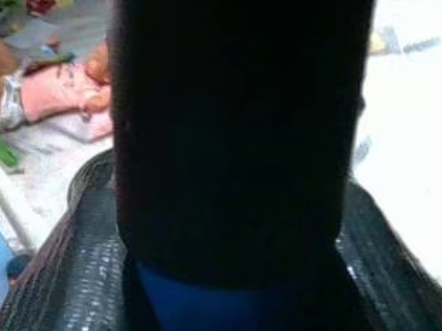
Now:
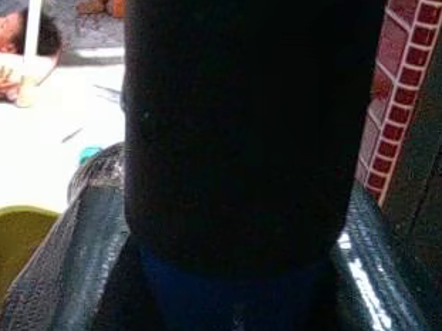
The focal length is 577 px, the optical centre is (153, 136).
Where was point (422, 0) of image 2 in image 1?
out of view
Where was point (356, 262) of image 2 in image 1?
on the gripper
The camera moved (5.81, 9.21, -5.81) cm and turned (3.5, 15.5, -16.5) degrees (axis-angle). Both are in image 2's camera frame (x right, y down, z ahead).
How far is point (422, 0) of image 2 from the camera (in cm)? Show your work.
In image 1: out of view, so can't triangulate
Depth ≈ 49.4 cm
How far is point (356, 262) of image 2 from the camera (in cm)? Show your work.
In image 1: it moves with the camera, so can't triangulate
Depth ≈ 6.0 cm
